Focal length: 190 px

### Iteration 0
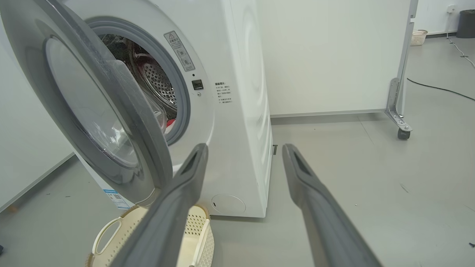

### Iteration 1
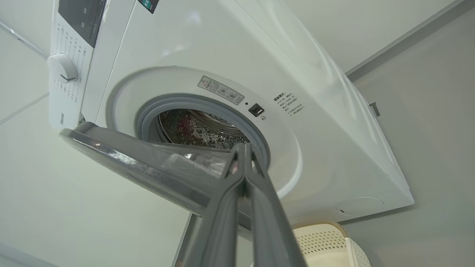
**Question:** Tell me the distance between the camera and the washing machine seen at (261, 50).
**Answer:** 22.4 centimeters

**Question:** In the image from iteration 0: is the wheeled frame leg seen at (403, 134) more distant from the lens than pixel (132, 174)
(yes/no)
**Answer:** Yes

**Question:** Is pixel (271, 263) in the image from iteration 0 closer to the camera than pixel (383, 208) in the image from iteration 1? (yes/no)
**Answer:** No

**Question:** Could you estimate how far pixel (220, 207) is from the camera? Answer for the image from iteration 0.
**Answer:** 57.7 centimeters

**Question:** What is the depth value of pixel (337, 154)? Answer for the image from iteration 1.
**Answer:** 31.9 centimeters

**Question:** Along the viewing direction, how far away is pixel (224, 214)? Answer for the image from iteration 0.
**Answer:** 59.4 centimeters

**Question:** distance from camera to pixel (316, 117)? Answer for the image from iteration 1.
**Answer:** 27.5 centimeters

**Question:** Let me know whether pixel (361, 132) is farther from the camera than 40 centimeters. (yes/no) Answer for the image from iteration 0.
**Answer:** Yes

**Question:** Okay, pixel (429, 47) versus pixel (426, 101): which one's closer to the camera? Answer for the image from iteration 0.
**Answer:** Pixel (426, 101)

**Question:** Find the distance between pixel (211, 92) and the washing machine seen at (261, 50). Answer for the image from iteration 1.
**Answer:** 11.0 centimeters

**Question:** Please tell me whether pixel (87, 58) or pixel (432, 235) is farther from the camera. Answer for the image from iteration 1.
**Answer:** Pixel (432, 235)

